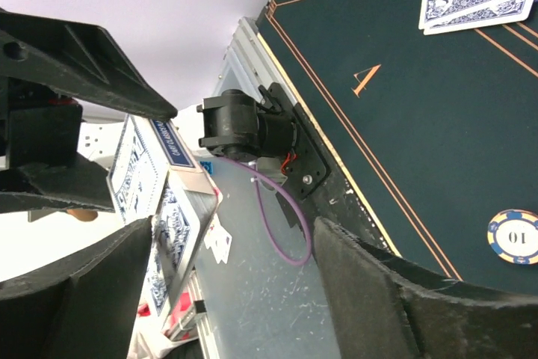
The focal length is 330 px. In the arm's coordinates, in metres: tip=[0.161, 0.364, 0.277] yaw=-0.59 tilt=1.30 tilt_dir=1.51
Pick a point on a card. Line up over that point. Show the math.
Card: pixel (477, 19)
Where the gripper would land: (229, 241)
Offset right in the picture ≈ 0.016 m
Offset up in the picture ≈ 0.194 m
Picture right, in the arm's axes = (cos(yaw), sin(yaw)) = (cos(-0.59), sin(-0.59)) = (0.831, -0.556)
Picture up, in the arm's axes = (-sin(yaw), cos(yaw)) = (0.556, 0.831)
Move = offset right * picture right + offset up * picture up = 0.016 * (0.831, -0.556) + 0.194 * (0.556, 0.831) = (0.121, 0.152) m
New position = tip + move = (0.161, 0.364) + (0.121, 0.152) = (0.282, 0.516) m
Length of the move = sqrt(0.121^2 + 0.152^2) = 0.194 m
Already lined up (within 0.02 m)? 0.194 >= 0.02, so no
